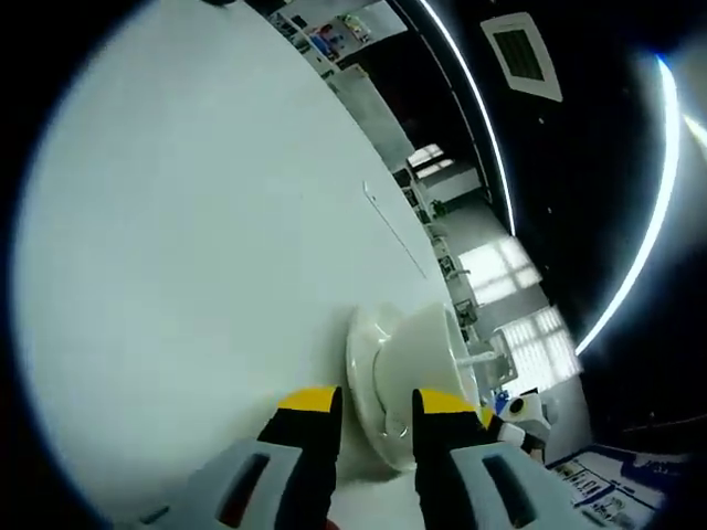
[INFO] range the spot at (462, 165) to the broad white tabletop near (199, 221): 6.43 meters
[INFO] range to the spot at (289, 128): 0.21 meters
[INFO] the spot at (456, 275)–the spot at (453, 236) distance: 1.68 meters
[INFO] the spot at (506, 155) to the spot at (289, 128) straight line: 4.33 meters
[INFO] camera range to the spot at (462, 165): 5.20 meters
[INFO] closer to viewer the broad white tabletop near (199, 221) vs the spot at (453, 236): The broad white tabletop near (199, 221)
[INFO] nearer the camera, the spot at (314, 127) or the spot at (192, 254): The spot at (192, 254)
